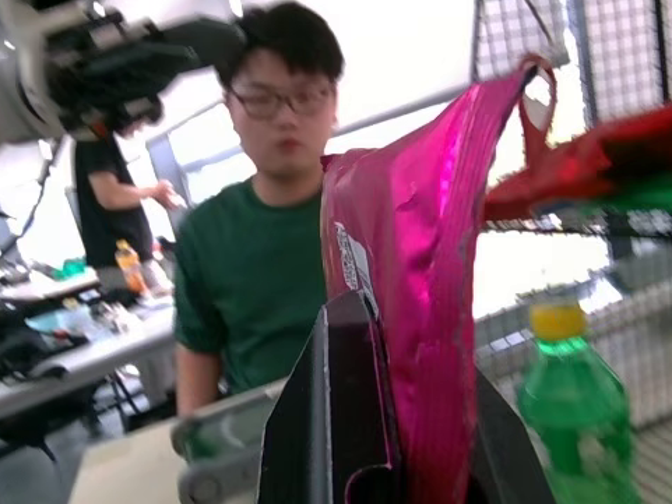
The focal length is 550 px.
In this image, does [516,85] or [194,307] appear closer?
[516,85]

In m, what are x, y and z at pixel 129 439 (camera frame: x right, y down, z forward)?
(-0.259, 0.234, 0.670)

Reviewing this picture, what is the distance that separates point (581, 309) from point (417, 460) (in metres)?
0.297

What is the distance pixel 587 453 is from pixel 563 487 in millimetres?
30

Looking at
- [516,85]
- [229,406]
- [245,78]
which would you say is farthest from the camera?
[245,78]

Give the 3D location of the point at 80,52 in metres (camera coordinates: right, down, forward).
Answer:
(-0.145, -0.114, 0.314)

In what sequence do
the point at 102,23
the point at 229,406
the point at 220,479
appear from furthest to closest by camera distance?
the point at 229,406 > the point at 220,479 > the point at 102,23

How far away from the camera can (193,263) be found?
0.914 metres

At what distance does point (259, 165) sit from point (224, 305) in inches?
9.45

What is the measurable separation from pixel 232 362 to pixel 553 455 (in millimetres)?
699

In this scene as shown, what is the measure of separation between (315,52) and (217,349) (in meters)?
0.516

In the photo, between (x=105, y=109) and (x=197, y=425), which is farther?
(x=197, y=425)

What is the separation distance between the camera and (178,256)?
3.019 ft

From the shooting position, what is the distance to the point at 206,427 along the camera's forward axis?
482 mm

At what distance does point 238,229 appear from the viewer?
890 millimetres

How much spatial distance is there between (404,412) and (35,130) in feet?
1.212

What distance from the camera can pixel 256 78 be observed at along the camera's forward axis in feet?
2.561

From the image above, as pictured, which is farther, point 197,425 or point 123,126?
point 197,425

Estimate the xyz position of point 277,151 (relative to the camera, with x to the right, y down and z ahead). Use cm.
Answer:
(-8.8, -14.9, 82.6)

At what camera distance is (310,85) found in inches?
31.29

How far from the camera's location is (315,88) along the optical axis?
0.800 metres

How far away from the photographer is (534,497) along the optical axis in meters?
0.061

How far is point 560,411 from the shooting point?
319 millimetres
